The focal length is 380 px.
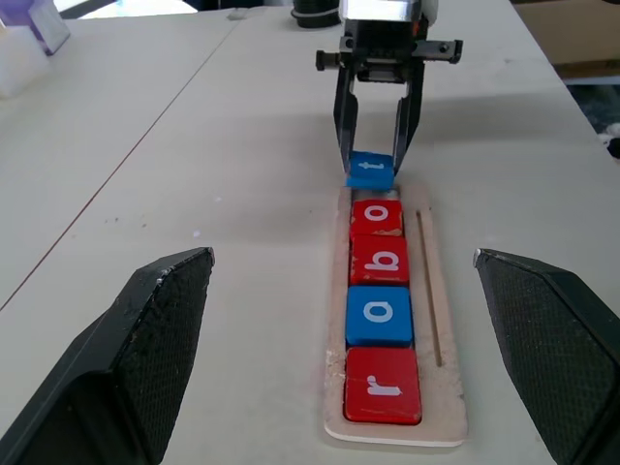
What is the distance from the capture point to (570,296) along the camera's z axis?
0.069 metres

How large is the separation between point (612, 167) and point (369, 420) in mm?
253

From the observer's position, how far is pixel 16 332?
8.20 inches

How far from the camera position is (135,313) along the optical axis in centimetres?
6.4

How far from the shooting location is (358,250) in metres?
0.217

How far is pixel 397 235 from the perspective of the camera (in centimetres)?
22.3

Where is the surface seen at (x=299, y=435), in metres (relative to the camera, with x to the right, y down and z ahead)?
(-0.005, 0.084, 0.160)

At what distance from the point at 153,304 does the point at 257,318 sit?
137 millimetres

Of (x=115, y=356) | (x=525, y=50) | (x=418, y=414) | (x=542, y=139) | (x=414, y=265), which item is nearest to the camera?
(x=115, y=356)

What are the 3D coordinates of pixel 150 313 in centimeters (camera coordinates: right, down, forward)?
(-2.8, 1.3, 6.7)

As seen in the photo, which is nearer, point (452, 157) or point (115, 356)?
point (115, 356)

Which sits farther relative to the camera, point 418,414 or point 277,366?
point 277,366

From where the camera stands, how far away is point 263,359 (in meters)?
0.185

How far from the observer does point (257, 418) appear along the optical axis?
0.166 metres

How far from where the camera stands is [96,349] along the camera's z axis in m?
0.059

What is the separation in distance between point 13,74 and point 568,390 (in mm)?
578

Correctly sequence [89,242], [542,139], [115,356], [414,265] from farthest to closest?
[542,139]
[89,242]
[414,265]
[115,356]

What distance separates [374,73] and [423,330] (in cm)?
17.4

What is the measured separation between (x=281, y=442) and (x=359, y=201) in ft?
0.503

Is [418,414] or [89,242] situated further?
[89,242]

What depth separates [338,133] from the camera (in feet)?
0.855

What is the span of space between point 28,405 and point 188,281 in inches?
1.43

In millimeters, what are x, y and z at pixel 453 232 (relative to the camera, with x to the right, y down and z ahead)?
(88, -3, 234)
